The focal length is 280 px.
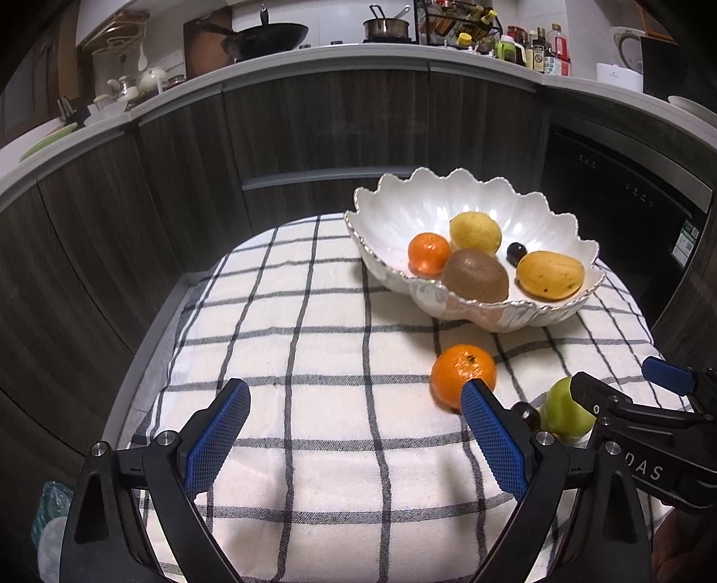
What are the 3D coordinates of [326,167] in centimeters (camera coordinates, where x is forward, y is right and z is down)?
(76.4, -8.7, -41.7)

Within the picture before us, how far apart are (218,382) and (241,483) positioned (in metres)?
0.090

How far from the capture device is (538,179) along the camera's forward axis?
2.326 feet

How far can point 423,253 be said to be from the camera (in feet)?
0.857

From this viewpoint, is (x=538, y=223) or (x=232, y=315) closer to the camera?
(x=232, y=315)

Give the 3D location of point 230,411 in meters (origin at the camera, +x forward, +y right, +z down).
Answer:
(0.089, -0.046, 0.039)

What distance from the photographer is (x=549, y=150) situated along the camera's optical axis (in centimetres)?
61.0

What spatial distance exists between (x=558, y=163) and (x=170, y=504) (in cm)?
98.1

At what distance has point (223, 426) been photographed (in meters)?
0.083

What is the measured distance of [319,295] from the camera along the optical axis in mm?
281

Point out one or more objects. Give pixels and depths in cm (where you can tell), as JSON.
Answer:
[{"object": "brown kiwi", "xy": [474, 275], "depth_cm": 21.4}, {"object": "dark grape", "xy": [516, 253], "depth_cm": 27.9}, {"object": "yellow mango", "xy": [550, 275], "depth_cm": 22.1}, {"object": "lemon", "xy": [474, 233], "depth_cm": 26.4}, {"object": "grey counter", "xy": [358, 54]}, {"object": "dark round fruit", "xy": [527, 414]}]

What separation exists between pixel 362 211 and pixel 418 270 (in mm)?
91

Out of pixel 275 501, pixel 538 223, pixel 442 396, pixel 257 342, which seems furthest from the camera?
pixel 538 223

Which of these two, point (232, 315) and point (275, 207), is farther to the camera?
point (275, 207)

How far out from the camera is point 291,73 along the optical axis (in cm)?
54.4

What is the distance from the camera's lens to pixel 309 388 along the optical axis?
0.666 ft

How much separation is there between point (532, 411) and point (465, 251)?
144mm

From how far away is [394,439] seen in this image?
0.560 ft
